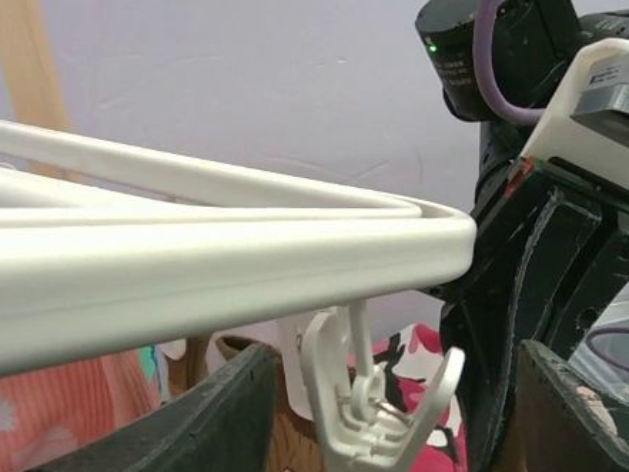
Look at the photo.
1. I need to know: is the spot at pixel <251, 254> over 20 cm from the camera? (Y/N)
N
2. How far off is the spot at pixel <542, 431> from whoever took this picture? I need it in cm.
I'd say 11.1 cm.
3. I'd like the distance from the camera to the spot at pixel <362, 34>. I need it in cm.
The camera is 63.4 cm from the spot at pixel <362, 34>.
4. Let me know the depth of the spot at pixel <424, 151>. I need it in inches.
About 27.4 in from the camera.
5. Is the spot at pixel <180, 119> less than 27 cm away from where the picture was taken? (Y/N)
N
